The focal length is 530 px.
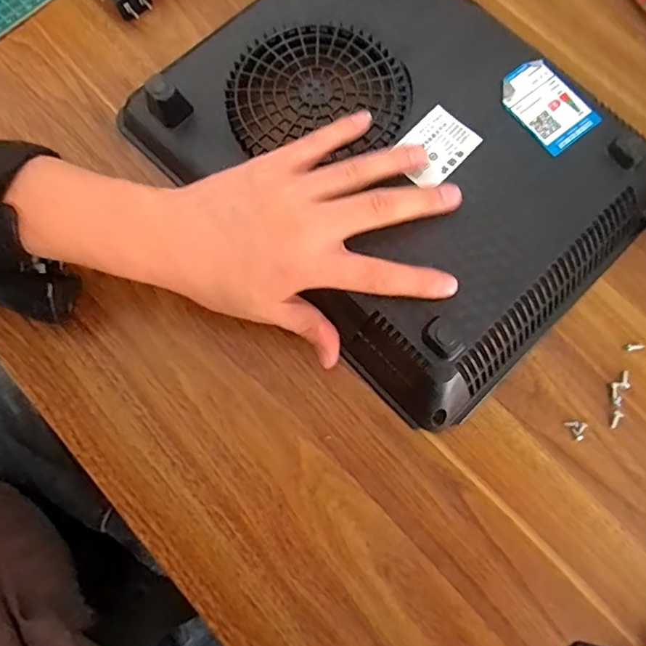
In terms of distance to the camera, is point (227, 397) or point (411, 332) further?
point (227, 397)

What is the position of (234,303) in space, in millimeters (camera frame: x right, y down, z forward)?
(-53, -13, 325)

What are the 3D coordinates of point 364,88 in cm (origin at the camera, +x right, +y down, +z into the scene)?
(2.9, -16.3, 35.9)

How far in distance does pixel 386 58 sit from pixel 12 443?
413 millimetres

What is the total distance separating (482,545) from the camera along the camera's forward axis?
0.331m

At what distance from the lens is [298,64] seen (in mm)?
365

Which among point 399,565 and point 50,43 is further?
point 50,43

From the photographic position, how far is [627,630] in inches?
12.42

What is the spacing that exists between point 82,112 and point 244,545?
342mm

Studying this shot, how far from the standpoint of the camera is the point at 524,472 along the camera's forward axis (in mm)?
339

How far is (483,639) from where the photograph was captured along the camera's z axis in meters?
0.318

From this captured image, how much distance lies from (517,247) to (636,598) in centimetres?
22.7

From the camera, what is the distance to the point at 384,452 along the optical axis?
1.132 ft

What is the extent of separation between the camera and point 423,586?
32.6 cm

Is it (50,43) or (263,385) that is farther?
(50,43)

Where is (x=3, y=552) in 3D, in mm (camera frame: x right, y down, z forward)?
(-205, 147, 356)

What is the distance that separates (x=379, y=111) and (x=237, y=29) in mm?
126

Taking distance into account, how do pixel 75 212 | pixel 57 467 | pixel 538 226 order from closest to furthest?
1. pixel 75 212
2. pixel 538 226
3. pixel 57 467

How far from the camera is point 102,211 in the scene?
30.8cm

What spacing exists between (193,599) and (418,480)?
0.154m

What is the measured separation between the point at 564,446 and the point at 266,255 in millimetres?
228

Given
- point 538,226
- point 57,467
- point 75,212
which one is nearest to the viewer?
point 75,212

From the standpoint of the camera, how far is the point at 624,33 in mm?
416
